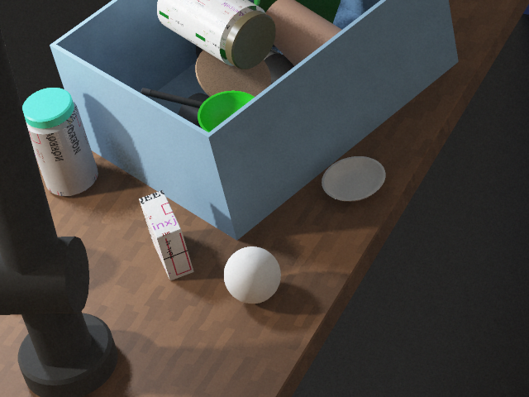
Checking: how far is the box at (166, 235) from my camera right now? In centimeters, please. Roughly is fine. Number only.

243

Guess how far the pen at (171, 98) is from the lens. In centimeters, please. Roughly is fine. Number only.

255

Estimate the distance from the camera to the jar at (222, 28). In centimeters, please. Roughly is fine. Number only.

252

